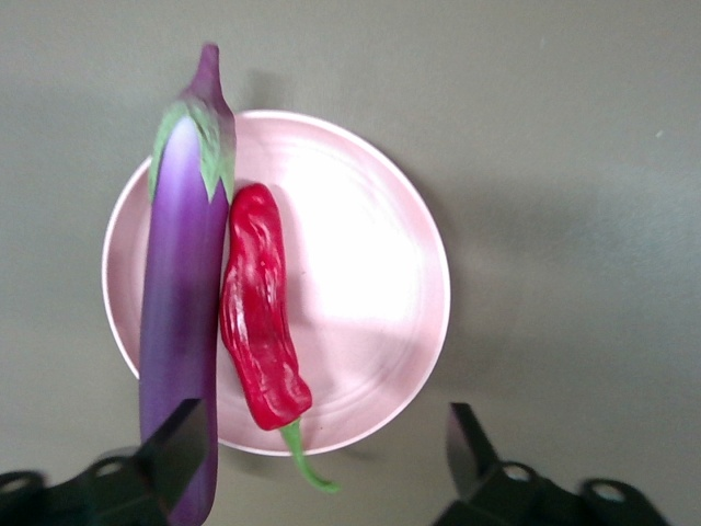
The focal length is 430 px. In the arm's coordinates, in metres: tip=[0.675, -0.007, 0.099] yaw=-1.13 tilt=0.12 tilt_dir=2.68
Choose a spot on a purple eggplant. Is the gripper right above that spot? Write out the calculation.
Purple eggplant: pixel (181, 285)
Where the gripper would land: (352, 343)
Error right in the picture: about -0.076 m
Error up in the picture: about 0.048 m
Picture right, in the arm's axes = (cos(yaw), sin(yaw)) = (cos(-1.13), sin(-1.13)) = (0.427, -0.904)
Picture up, in the arm's axes = (-sin(yaw), cos(yaw)) = (0.904, 0.427)
Move = error right * picture right + error up * picture up = -0.076 * (0.427, -0.904) + 0.048 * (0.904, 0.427) = (0.011, 0.089) m
Target = tip + move = (0.675, -0.007) + (0.011, 0.089) = (0.686, 0.082) m
Length of the move = sqrt(0.011^2 + 0.089^2) = 0.090 m
Lined up (within 0.02 m)? 0.090 >= 0.02, so no
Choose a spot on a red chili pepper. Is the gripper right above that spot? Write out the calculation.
Red chili pepper: pixel (257, 318)
Where the gripper would land: (352, 343)
Error right in the picture: about -0.046 m
Error up in the picture: about 0.026 m
Picture right, in the arm's axes = (cos(yaw), sin(yaw)) = (cos(-1.13), sin(-1.13)) = (0.427, -0.904)
Picture up, in the arm's axes = (-sin(yaw), cos(yaw)) = (0.904, 0.427)
Move = error right * picture right + error up * picture up = -0.046 * (0.427, -0.904) + 0.026 * (0.904, 0.427) = (0.004, 0.053) m
Target = tip + move = (0.675, -0.007) + (0.004, 0.053) = (0.679, 0.046) m
Length of the move = sqrt(0.004^2 + 0.053^2) = 0.053 m
Lined up (within 0.02 m)? 0.053 >= 0.02, so no
